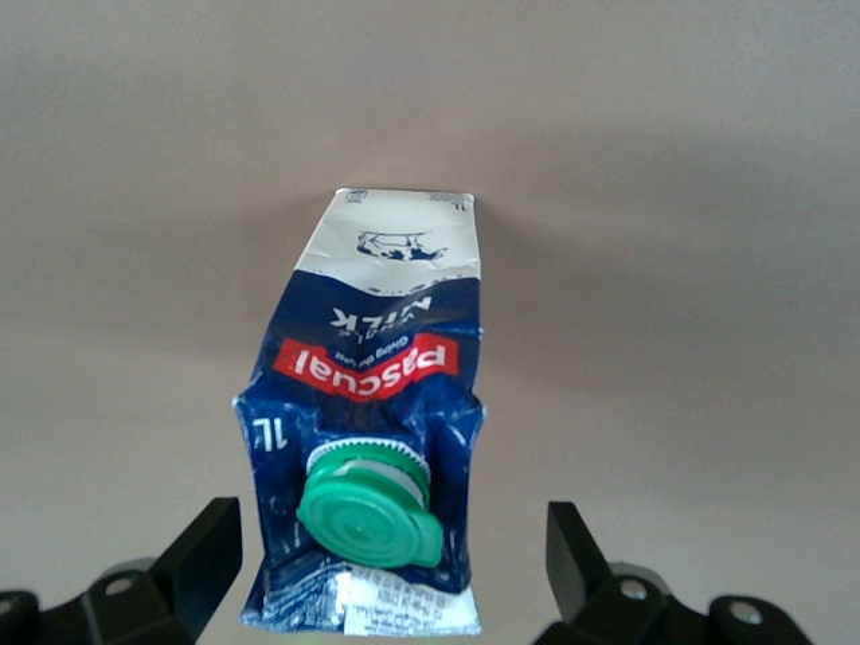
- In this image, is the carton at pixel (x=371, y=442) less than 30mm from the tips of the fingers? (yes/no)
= no
